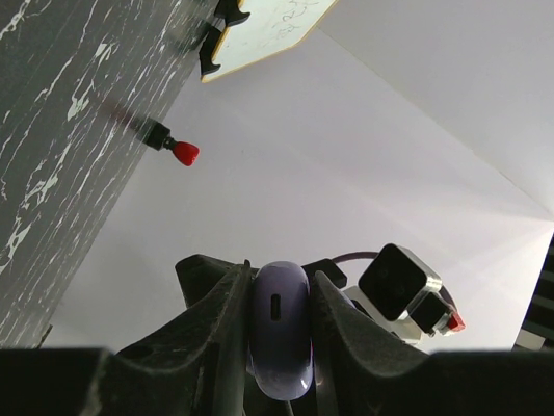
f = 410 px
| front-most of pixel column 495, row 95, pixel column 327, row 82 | Pixel column 495, row 95. |
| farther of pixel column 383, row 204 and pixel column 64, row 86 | Pixel column 383, row 204. |
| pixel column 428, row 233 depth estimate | 90.3 cm. |
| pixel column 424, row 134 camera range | 89.7 cm. |
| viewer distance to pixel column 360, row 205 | 85.5 cm. |
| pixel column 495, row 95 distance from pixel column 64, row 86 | 74.0 cm. |
